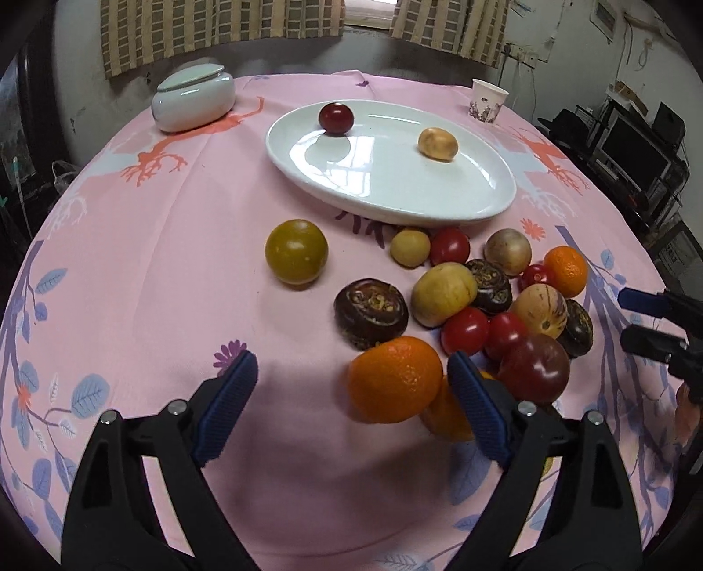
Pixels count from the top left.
> Is the desk at (154, 286) farther from the camera than the orange at (394, 379), or is it the other way around?
The desk
> Please report the distance between the lens and pixel (265, 271). (Unit: millimetres)
Approximately 172mm
> How much distance separates the camera from pixel (298, 125) (millimetres)?
Approximately 264mm
> Determine whether the white oval plate at (396, 198) is located at a distance greater than 100mm from the camera.
Yes
> Depth to pixel (173, 221), please. (Unit: millimetres)
Approximately 186mm
> Which of pixel (373, 447) and pixel (387, 199) is at the front, depth-wise?
Pixel (373, 447)
> Which has the lower depth value, pixel (141, 351) or pixel (137, 189)?
Pixel (141, 351)
